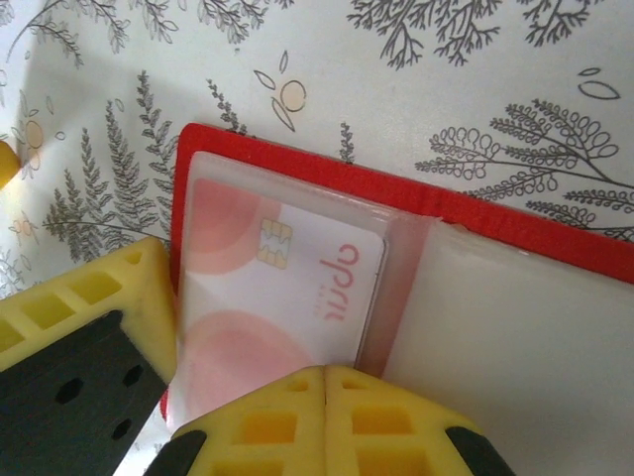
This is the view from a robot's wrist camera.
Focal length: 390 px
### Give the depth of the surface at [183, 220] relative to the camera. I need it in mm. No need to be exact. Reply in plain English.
The z-distance from the camera to the surface at [183, 220] is 114 mm.

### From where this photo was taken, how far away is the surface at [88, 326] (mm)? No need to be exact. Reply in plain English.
The camera's distance to the surface at [88, 326] comes out to 86 mm.

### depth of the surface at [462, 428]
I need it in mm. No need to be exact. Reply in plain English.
The surface at [462, 428] sits 63 mm from the camera.

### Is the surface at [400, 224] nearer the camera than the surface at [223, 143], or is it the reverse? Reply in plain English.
Between the surface at [400, 224] and the surface at [223, 143], the lens is nearest to the surface at [400, 224].

